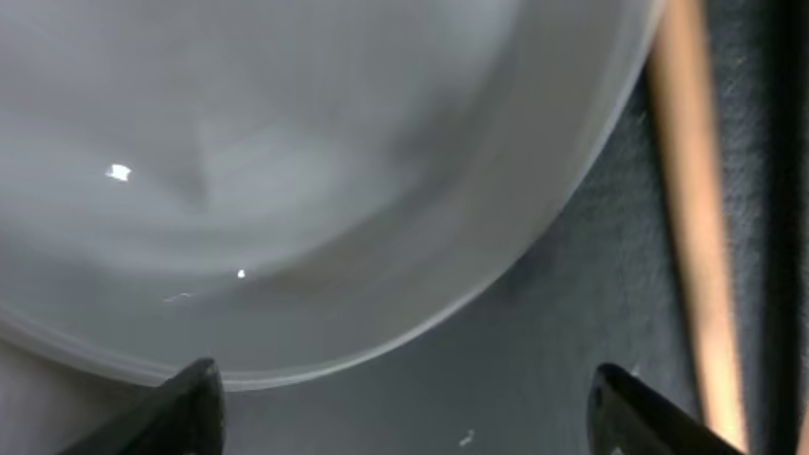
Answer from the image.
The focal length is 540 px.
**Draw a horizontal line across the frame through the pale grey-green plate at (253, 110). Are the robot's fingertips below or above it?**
Below

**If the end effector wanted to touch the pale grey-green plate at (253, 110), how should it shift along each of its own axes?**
Left: 1.2 inches / up: 1.5 inches / forward: 1.6 inches

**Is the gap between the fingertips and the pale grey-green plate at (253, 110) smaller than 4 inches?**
Yes

